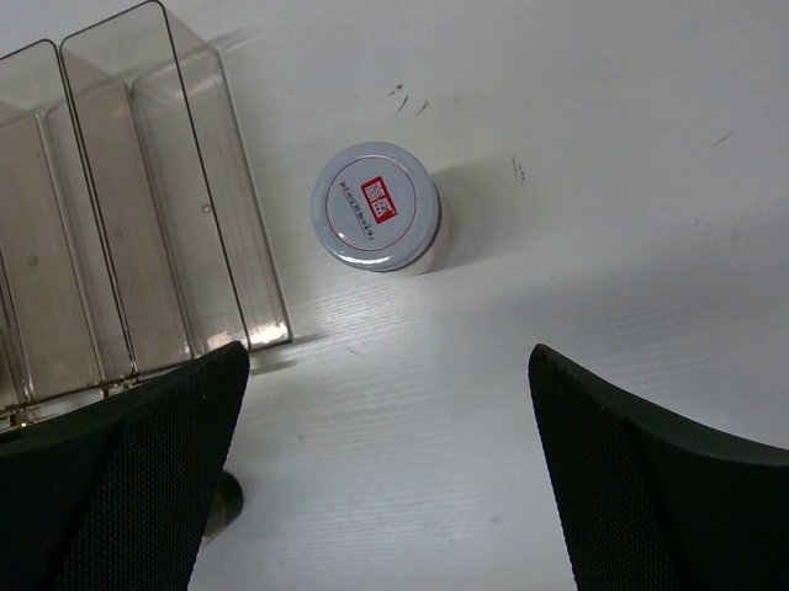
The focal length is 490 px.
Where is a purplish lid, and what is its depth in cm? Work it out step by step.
Pixel: (377, 206)
Endpoints: (346, 150), (404, 266)
Span in pixels = √((404 - 346)² + (266 - 150)²) = 130 px
Real span ≈ 6.2 cm
Distance = focal length × real span / span in pixels = 490 × 6.2 / 130 = 23.4 cm
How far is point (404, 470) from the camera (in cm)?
32.2
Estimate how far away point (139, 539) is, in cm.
9.0
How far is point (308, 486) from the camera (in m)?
0.34
